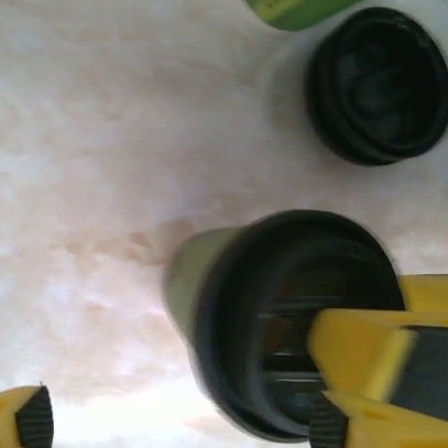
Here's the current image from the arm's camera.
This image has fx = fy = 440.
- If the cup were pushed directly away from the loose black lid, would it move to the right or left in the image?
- left
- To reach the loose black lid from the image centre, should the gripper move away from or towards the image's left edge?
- away from
